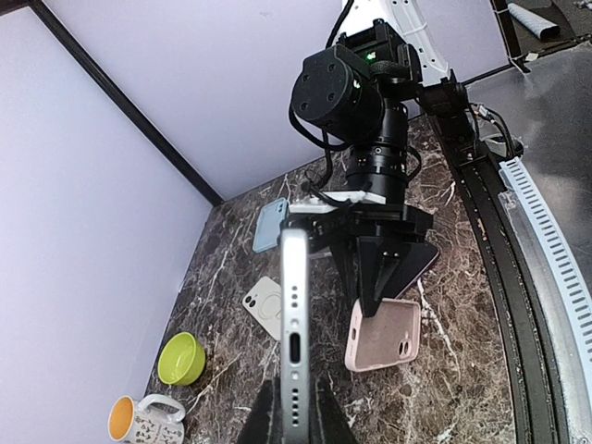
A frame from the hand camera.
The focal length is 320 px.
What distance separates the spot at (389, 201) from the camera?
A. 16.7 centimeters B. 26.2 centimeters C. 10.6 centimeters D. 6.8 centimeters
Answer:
B. 26.2 centimeters
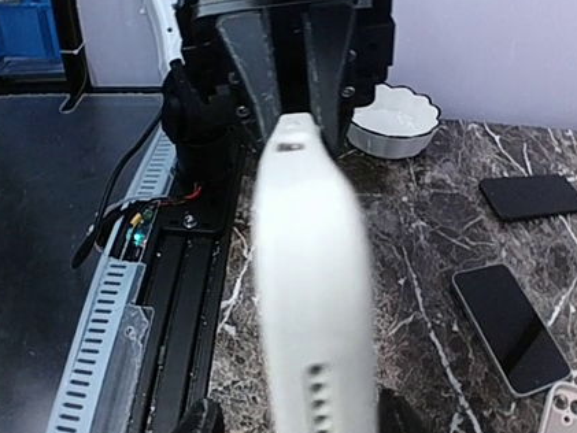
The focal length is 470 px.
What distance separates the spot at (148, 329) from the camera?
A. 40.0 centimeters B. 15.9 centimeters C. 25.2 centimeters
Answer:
A. 40.0 centimeters
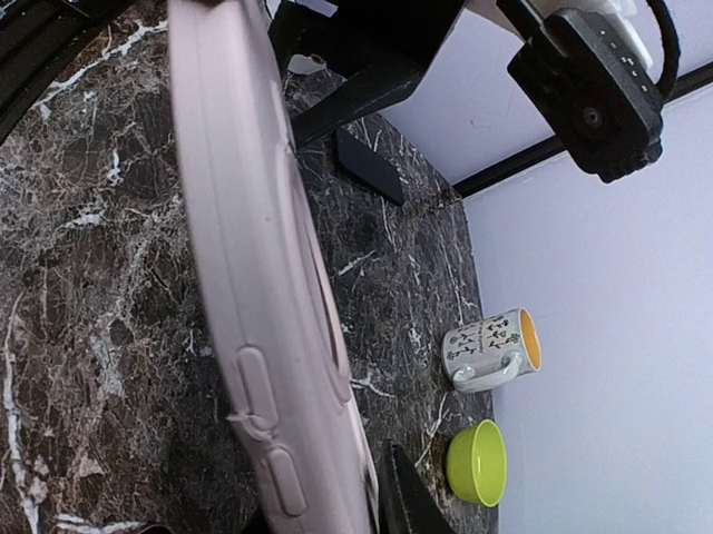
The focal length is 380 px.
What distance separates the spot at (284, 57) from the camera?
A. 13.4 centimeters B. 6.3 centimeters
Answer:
A. 13.4 centimeters
